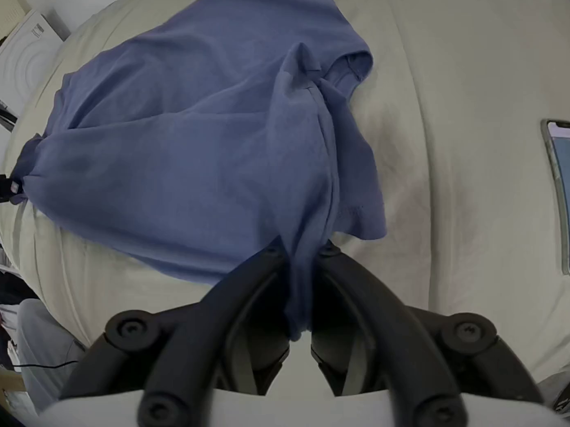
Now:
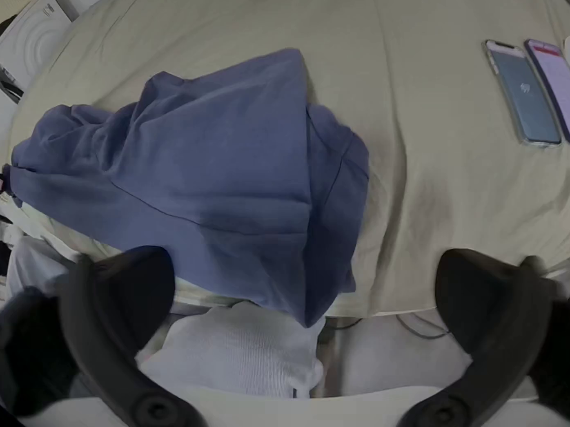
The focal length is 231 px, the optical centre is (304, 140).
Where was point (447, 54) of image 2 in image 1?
[505, 155]
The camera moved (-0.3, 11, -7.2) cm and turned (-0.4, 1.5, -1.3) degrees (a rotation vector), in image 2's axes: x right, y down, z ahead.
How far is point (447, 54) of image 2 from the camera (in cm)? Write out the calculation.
Same point in image 1: (505, 155)
Lens distortion: too large to triangulate
Estimated depth: about 21.5 cm
